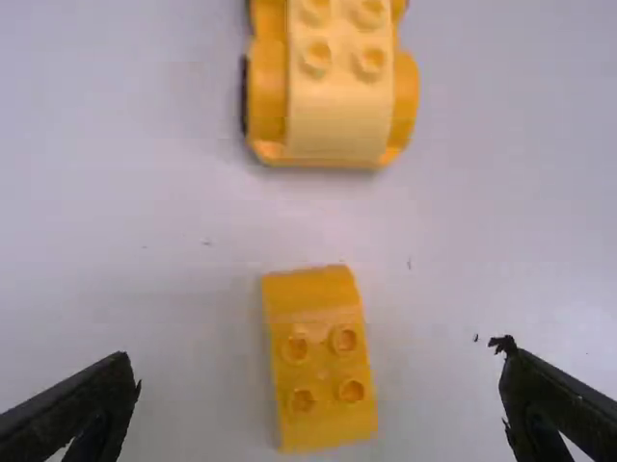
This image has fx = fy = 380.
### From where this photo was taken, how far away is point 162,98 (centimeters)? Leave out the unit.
14.0

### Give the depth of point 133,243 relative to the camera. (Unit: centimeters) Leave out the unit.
13.4

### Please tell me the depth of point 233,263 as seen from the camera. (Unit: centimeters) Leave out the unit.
13.9

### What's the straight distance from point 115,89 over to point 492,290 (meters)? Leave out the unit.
0.166

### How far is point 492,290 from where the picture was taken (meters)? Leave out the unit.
0.154

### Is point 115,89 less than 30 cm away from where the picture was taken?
yes

